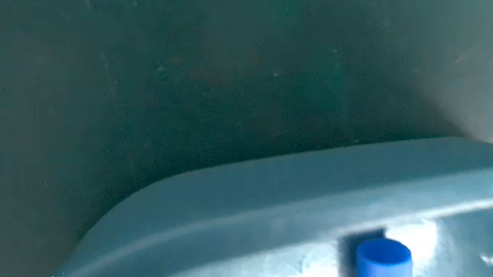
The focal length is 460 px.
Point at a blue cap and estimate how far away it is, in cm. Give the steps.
Location: (384, 260)
Opposite edges: (356, 269), (412, 269)
Size in pixels = 412 - 356 = 56 px
Real size ≈ 1.5 cm
Depth = focal length * real size / size in pixels = 460 * 1.5 / 56 = 12.3 cm
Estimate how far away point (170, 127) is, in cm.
11.9
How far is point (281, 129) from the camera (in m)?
0.13
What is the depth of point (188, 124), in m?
0.12
